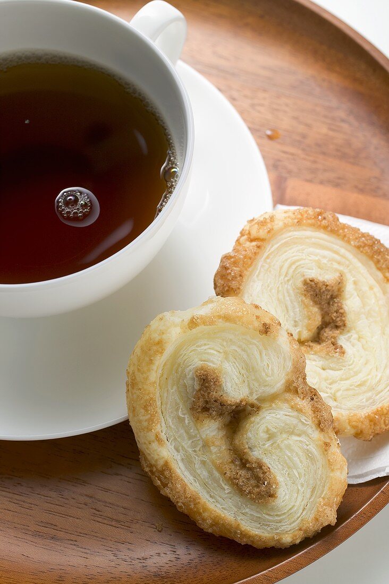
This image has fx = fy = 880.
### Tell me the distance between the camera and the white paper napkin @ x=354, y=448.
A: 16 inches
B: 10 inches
B

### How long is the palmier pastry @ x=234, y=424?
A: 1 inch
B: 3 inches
B

